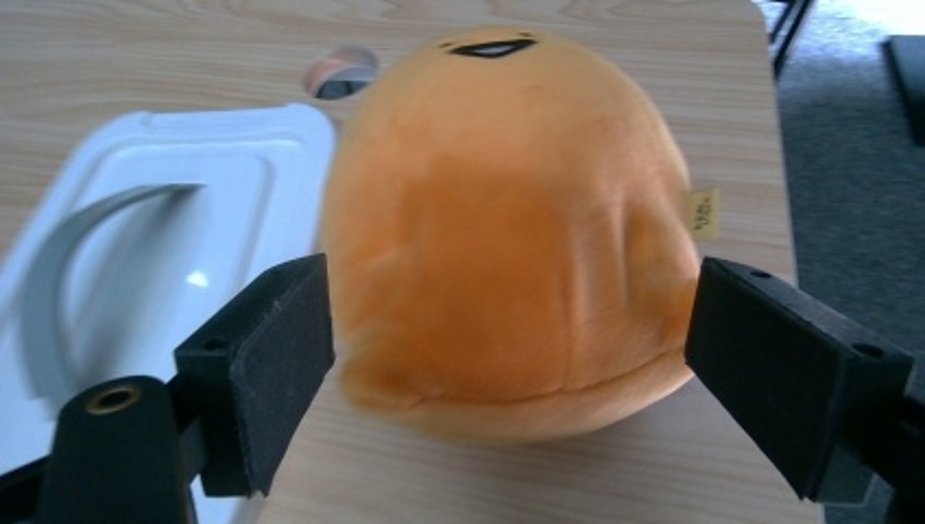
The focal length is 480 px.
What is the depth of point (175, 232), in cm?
24.4
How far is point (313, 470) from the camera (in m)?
0.19
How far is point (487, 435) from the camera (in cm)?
12.2
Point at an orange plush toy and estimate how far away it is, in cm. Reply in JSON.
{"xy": [509, 245], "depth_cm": 11.5}
